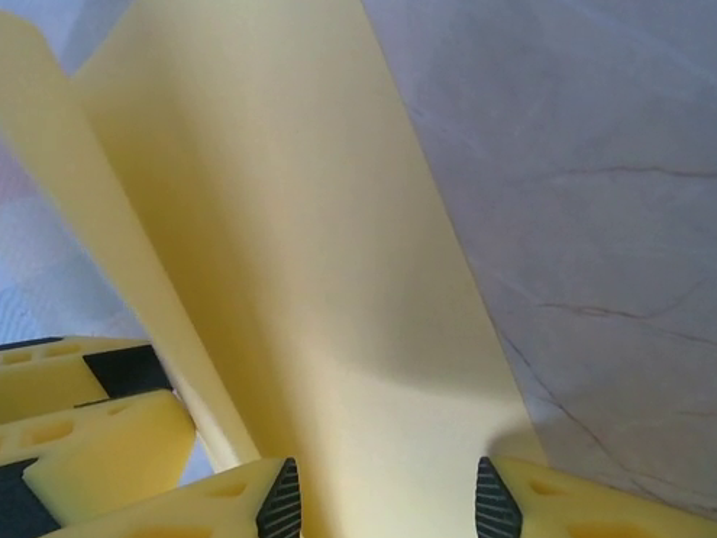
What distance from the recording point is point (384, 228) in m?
0.082

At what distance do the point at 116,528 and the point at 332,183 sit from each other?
0.175ft

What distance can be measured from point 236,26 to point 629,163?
5.9cm

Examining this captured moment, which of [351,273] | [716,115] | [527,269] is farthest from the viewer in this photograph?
[351,273]

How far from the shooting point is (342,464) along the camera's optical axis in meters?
0.129

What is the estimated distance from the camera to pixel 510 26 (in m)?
0.056

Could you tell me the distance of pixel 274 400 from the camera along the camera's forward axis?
0.450ft

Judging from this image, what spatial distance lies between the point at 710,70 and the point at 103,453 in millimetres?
124

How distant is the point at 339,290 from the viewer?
0.319 feet

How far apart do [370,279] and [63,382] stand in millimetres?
116

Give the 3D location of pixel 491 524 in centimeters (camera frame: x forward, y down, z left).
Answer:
(8.2, 3.7, -1.9)

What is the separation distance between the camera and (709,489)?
6.5 cm

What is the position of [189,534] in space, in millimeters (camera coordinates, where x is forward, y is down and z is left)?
(70, 33, 21)

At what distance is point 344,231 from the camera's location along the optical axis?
89mm

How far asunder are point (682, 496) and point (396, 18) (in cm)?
6.7

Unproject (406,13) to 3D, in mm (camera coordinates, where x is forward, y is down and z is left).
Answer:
(63, -28, -5)

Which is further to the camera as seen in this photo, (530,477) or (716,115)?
(530,477)

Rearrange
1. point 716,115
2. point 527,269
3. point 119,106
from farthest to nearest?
1. point 119,106
2. point 527,269
3. point 716,115

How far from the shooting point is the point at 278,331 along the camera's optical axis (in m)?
0.119

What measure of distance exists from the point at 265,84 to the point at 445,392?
0.055 m

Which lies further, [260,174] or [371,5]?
[260,174]

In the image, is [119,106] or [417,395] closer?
[417,395]

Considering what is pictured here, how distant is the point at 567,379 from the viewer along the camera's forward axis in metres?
0.072
